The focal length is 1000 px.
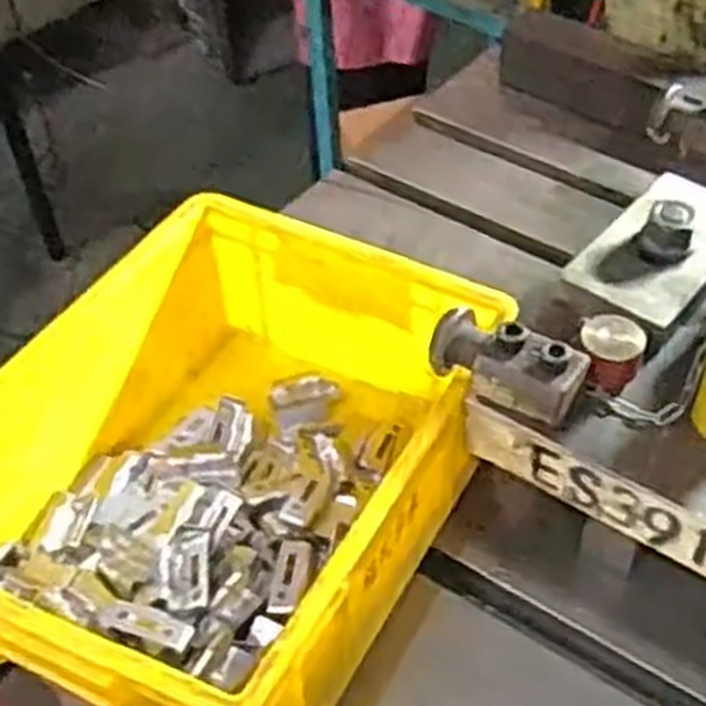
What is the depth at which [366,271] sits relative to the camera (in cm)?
69.3

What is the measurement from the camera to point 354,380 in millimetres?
802

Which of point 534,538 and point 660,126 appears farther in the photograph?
point 660,126

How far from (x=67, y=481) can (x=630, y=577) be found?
392 millimetres

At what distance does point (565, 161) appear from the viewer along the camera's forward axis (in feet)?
3.125

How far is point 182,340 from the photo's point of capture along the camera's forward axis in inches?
31.02

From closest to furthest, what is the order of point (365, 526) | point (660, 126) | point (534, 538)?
point (365, 526)
point (534, 538)
point (660, 126)

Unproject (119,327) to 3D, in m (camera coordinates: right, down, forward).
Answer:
(-0.157, -0.016, 0.713)

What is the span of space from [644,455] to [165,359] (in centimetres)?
37.7

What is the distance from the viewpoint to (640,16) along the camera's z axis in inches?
40.52

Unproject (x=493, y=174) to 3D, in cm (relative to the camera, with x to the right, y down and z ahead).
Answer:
(13.9, -17.2, 96.6)

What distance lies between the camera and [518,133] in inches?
39.67

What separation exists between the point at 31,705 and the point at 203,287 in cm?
99.7

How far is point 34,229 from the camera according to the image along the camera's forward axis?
2357mm

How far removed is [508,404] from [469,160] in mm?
467

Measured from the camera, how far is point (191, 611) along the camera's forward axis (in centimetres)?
57.9

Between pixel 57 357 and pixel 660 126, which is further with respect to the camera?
pixel 660 126

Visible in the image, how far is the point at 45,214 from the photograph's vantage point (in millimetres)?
2421

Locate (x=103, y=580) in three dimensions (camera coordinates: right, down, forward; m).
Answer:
(-0.145, 0.136, 0.604)

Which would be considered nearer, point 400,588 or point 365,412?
point 400,588

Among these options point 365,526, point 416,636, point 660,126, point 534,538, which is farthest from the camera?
point 660,126

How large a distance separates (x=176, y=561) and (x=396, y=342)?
27.7 centimetres

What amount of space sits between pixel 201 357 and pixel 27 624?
13.03 inches
